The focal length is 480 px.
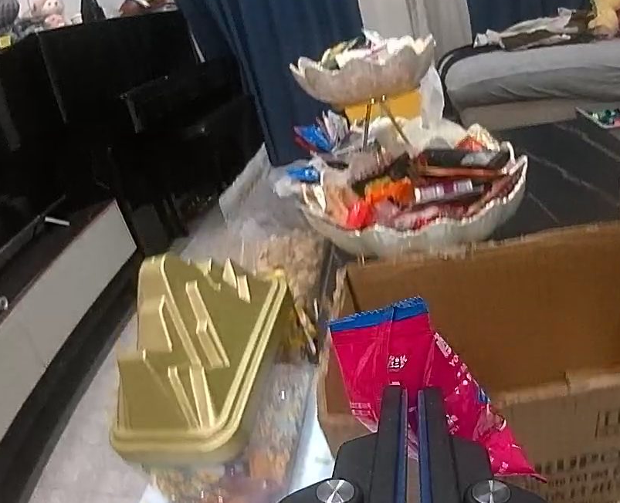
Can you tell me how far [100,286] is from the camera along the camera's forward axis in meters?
1.50

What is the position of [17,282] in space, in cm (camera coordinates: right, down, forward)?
(-89.5, 7.6, 123.6)

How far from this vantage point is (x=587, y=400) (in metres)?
0.18

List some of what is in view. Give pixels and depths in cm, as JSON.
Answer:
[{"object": "box", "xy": [570, 340], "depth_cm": 33.4}, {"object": "pink packet", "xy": [417, 371], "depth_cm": 12.5}]

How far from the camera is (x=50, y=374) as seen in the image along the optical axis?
47.08 inches

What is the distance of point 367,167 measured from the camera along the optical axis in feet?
2.21

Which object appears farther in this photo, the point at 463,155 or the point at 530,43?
the point at 530,43

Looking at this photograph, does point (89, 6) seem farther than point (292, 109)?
No

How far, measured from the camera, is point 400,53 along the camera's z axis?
0.52 metres

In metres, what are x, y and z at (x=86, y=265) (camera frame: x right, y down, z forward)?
(-0.740, 0.036, 1.436)

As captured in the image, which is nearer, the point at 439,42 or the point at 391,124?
the point at 391,124

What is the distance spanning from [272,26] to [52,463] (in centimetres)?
227.9

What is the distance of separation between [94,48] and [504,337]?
2018 millimetres

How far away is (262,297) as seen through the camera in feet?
1.41

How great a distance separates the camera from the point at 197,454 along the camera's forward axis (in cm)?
30.3

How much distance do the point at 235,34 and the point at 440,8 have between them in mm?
1147

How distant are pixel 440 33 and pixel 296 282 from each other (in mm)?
2258

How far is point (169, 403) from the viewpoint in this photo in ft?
1.02
